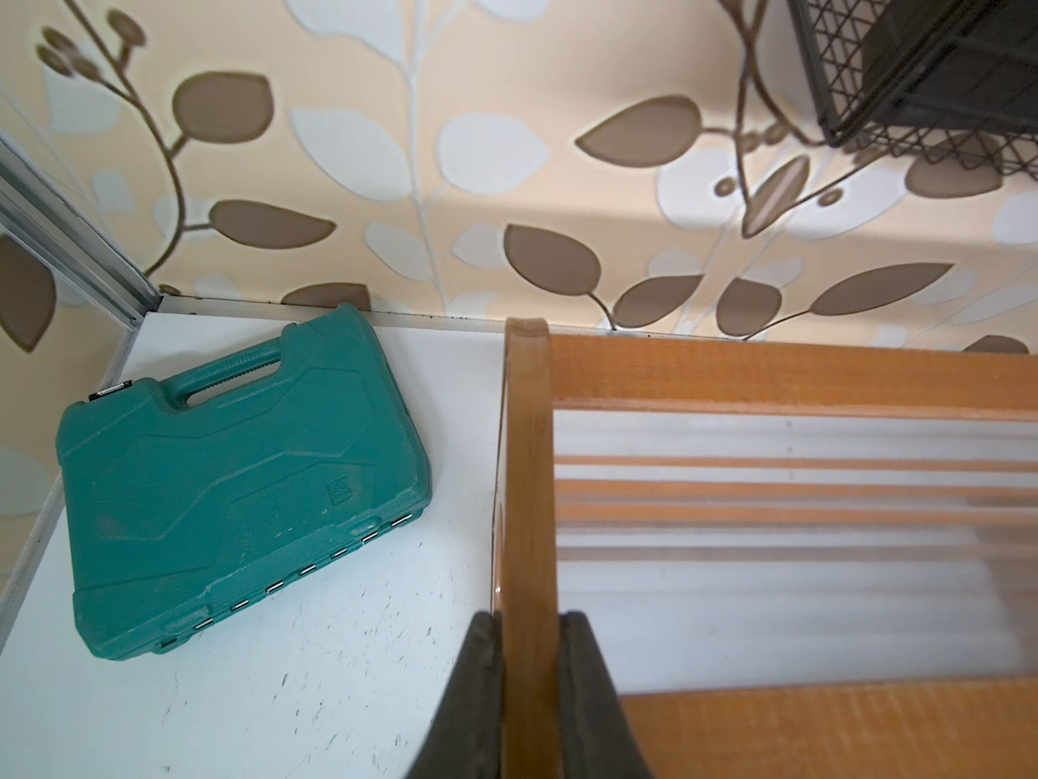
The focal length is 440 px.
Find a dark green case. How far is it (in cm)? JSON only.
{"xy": [227, 493], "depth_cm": 32.4}
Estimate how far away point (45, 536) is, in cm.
35.6
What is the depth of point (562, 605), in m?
0.32
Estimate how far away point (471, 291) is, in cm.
45.1
